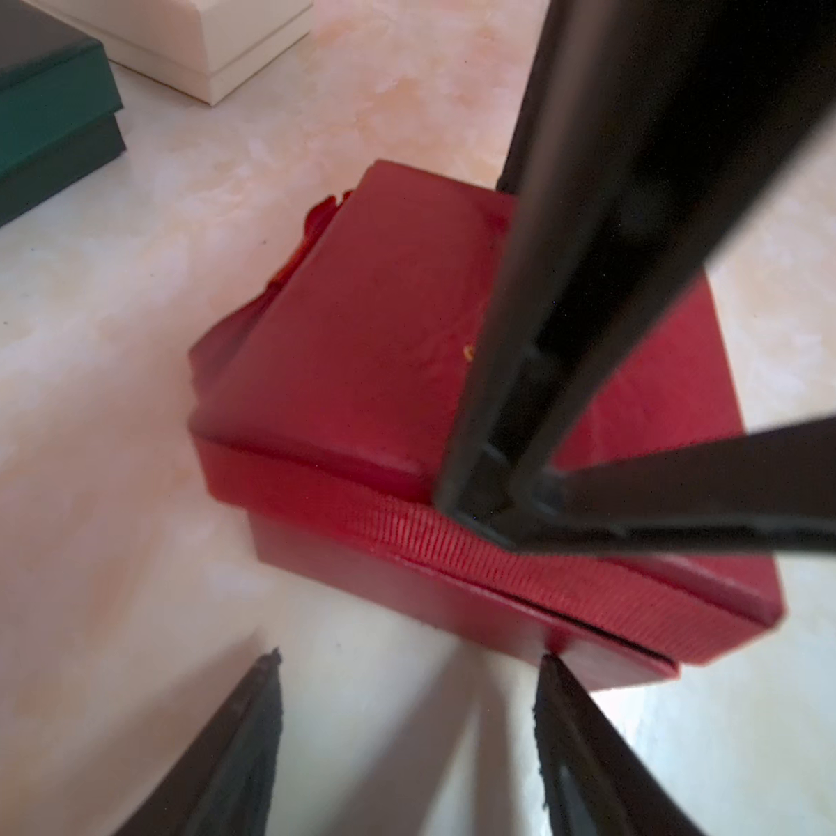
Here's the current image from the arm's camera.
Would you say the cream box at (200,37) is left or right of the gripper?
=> left
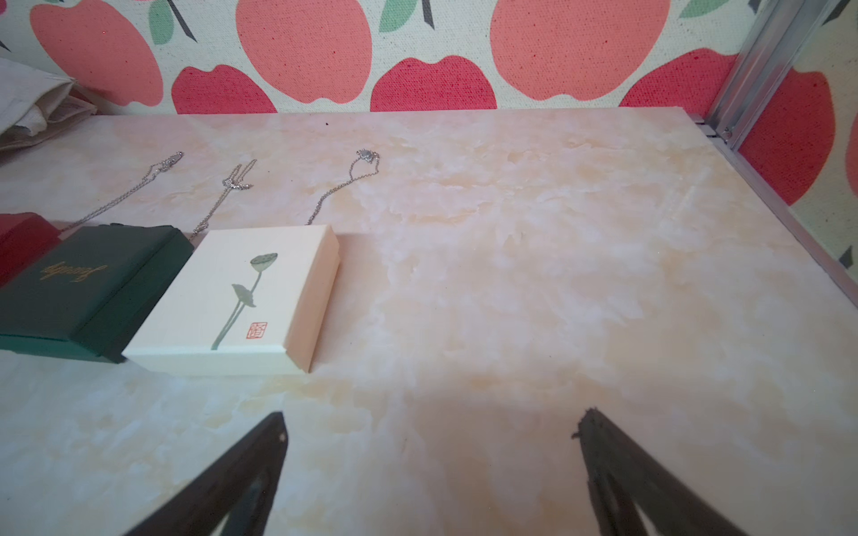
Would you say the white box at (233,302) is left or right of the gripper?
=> left
